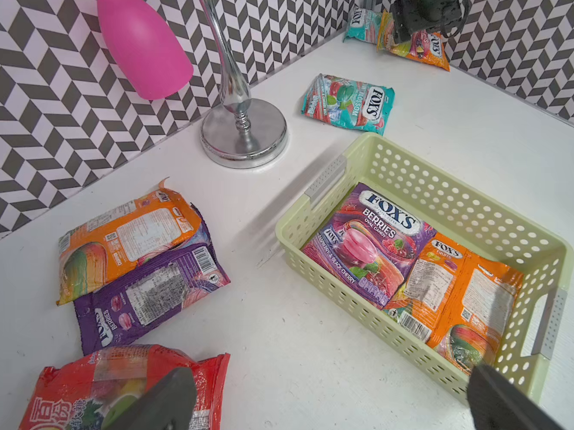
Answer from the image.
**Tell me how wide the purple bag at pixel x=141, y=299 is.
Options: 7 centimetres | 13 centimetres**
7 centimetres

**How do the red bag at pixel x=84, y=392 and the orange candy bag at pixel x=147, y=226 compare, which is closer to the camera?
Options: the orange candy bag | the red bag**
the red bag

